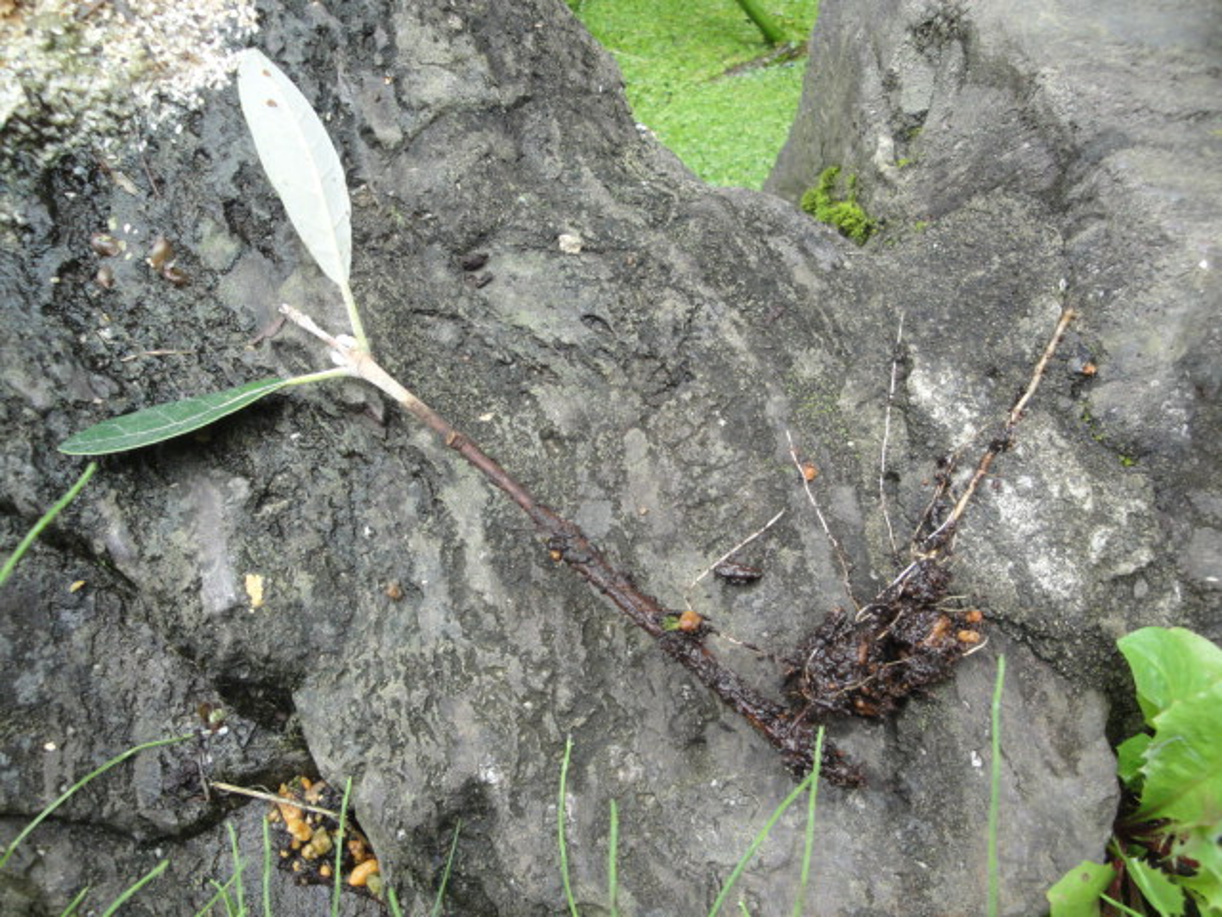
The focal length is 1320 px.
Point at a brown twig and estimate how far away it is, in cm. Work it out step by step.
Position in the image: (608, 575)
Edges: (287, 306), (854, 782)
Size in pixels = √((854 − 287)² + (782 − 306)²) = 740 px
Actual size ≈ 16.7 cm
Depth = focal length × actual size ÷ size in pixels = 1320 × 16.7 ÷ 740 = 29.8 cm
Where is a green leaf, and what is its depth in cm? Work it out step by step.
Position in the image: (298, 161)
Edges: (249, 48), (346, 285)
Size in pixels = √((346 − 249)² + (285 − 48)²) = 256 px
Actual size ≈ 6.1 cm
Depth = focal length × actual size ÷ size in pixels = 1320 × 6.1 ÷ 256 = 31.5 cm
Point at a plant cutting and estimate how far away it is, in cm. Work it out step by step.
Position in the image: (818, 669)
Edges: (245, 111), (940, 677)
Size in pixels = √((940 − 245)² + (677 − 111)²) = 896 px
Actual size ≈ 20.0 cm
Depth = focal length × actual size ÷ size in pixels = 1320 × 20.0 ÷ 896 = 29.5 cm
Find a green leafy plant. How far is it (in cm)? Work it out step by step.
Position in the image: (352, 354)
Edges: (243, 56), (793, 767)
Size in pixels = √((793 − 243)² + (767 − 56)²) = 899 px
Actual size ≈ 21.0 cm
Depth = focal length × actual size ÷ size in pixels = 1320 × 21.0 ÷ 899 = 30.8 cm
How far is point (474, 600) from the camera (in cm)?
29.8
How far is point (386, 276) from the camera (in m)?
0.328
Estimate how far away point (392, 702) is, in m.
0.290
